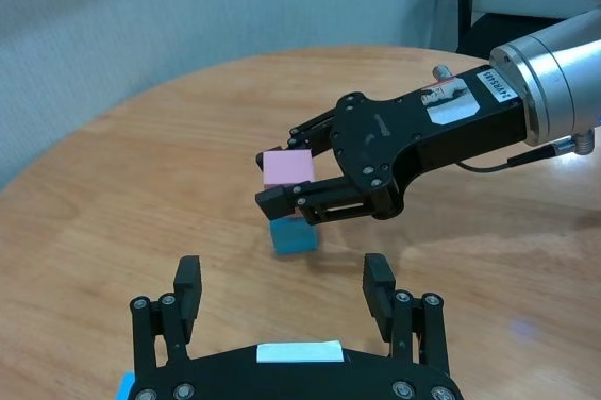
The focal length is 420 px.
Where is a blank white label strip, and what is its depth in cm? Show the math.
Position in the image: (300, 353)
Endpoints: (256, 353), (342, 351)
Apparent size = √((342 − 256)² + (353 − 351)²) = 86 px
True size ≈ 2.2 cm
Depth = focal length × true size ÷ apparent size = 420 × 2.2 ÷ 86 = 10.7 cm
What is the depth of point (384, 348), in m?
0.232
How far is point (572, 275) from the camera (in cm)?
24.6
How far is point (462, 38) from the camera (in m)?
1.155
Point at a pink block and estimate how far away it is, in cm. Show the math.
Position in the image: (288, 169)
Endpoints: (263, 169), (312, 163)
Apparent size = √((312 − 263)² + (169 − 163)²) = 49 px
True size ≈ 3.1 cm
Depth = focal length × true size ÷ apparent size = 420 × 3.1 ÷ 49 = 26.6 cm
